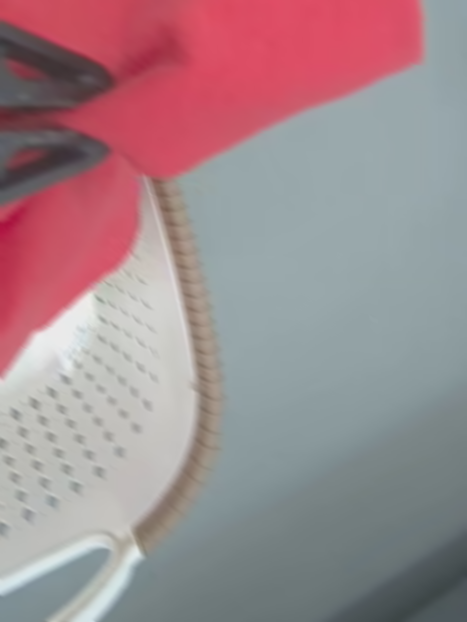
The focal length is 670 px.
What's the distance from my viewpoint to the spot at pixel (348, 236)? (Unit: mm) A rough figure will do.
about 530 millimeters
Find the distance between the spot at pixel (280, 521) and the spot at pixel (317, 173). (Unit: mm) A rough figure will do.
about 258 millimeters
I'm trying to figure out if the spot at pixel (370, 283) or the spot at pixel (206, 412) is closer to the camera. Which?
the spot at pixel (206, 412)
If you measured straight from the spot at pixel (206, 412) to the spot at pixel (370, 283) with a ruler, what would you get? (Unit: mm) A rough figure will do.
about 262 millimeters
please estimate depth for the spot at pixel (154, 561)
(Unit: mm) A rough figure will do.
about 523 millimeters
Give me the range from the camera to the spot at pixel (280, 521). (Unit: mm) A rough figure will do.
about 566 millimeters
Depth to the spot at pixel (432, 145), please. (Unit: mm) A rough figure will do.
about 545 millimeters
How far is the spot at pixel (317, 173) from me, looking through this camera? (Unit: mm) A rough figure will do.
about 503 millimeters
